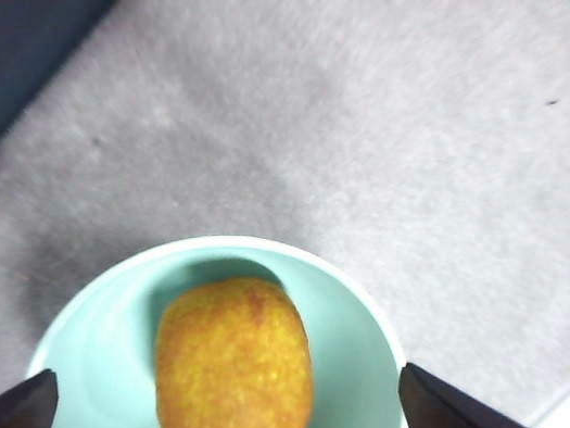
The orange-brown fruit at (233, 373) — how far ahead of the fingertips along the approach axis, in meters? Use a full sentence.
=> The orange-brown fruit at (233, 373) lies ahead of the gripper tips, along the gripper axis, by 0.032 meters.
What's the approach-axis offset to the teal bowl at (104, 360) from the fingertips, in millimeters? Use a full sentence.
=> In the pointing direction, the distance still to close between the jaws and the teal bowl at (104, 360) is 57 millimeters.
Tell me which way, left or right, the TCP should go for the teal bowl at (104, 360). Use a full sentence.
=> For alignment with the teal bowl at (104, 360), the direction of travel is left.
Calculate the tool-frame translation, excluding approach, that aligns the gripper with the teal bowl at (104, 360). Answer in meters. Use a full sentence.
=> The sideways and vertical offset from the gripper's axis to the teal bowl at (104, 360) is 0.049 meters left and 0.030 meters down.
